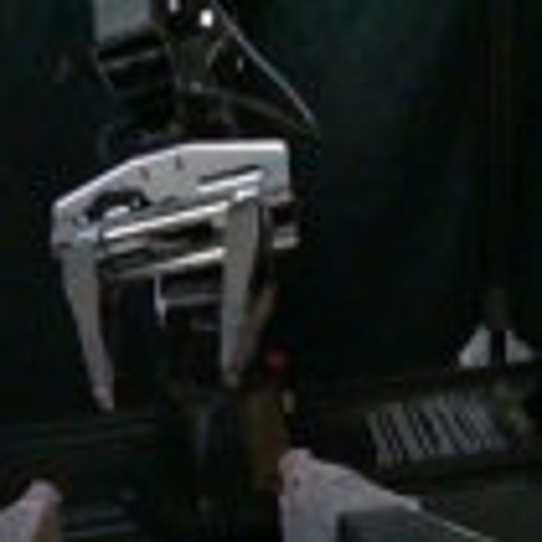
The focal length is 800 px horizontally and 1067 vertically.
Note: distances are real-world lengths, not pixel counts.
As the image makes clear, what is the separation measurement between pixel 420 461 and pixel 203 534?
0.21m

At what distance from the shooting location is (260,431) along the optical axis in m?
0.71

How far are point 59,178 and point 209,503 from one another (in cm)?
32.5

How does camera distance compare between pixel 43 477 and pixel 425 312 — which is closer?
pixel 43 477

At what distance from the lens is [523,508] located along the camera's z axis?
0.70m

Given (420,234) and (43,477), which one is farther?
(420,234)

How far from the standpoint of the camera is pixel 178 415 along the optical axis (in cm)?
71.0

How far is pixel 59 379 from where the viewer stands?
0.88 metres

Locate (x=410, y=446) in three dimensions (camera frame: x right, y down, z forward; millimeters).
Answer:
(136, 132, 808)

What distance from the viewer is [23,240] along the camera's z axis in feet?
2.80

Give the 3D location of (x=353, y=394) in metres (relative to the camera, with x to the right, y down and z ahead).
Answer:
(0.090, 0.105, 0.903)

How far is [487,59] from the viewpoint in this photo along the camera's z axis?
88.5cm

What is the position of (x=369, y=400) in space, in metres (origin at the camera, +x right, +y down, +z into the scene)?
(0.106, 0.108, 0.894)

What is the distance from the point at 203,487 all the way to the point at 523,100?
0.48 m

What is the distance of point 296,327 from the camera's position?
2.979 ft

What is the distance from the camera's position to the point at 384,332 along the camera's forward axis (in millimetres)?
920

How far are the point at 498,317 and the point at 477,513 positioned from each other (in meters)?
0.26

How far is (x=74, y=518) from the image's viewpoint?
28.44 inches

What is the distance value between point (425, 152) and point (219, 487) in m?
0.37

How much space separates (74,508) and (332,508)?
663 mm
